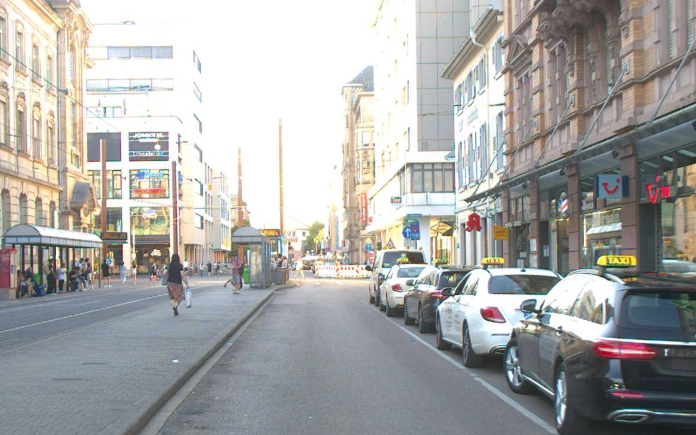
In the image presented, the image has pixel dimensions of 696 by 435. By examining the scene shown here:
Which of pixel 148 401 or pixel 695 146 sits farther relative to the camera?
pixel 695 146

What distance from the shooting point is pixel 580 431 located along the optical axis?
8.70 m

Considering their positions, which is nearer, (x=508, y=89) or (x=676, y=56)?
(x=676, y=56)

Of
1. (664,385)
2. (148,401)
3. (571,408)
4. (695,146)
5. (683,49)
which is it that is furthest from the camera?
(683,49)

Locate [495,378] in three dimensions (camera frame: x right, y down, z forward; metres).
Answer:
(2.02, 2.12, 13.22)

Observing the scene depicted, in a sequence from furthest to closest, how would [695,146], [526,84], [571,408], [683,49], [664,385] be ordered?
[526,84] → [683,49] → [695,146] → [571,408] → [664,385]

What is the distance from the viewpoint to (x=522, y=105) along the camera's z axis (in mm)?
33376

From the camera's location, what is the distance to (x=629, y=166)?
2145 cm

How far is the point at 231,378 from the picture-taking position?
12796mm

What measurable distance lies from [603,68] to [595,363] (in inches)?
690

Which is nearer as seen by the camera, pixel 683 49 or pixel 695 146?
pixel 695 146

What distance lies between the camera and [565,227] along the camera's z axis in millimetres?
28202

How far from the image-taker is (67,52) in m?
66.0

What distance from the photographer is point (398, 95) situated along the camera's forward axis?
246 feet

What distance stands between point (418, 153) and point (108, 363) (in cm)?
4951

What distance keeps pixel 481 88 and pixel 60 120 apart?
35.6 metres

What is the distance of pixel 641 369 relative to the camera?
787cm

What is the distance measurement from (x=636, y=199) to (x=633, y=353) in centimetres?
1377

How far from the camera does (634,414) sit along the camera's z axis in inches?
303

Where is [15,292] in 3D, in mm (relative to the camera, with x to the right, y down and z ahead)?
(-13786, 2956, 39523)

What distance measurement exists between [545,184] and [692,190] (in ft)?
34.1

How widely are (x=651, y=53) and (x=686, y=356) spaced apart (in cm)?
1418

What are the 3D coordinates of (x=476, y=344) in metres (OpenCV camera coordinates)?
(1.88, 1.77, 14.06)
